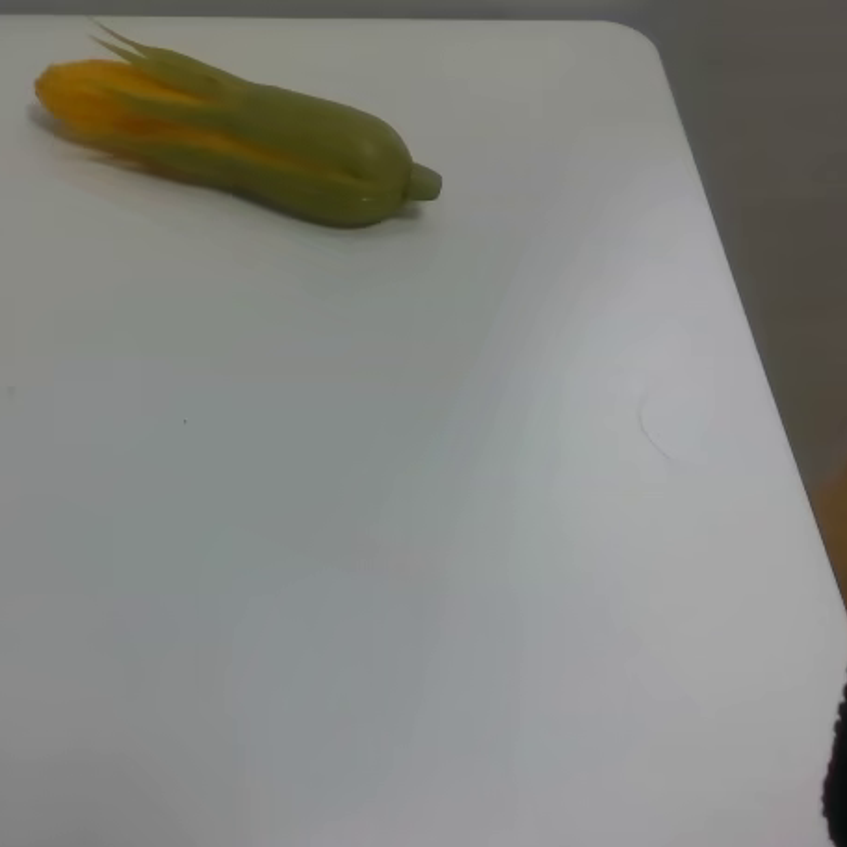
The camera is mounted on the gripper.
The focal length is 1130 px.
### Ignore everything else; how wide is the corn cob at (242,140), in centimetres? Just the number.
5.0

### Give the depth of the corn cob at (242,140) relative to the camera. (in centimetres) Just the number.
51.9

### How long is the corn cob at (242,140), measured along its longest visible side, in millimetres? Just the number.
194

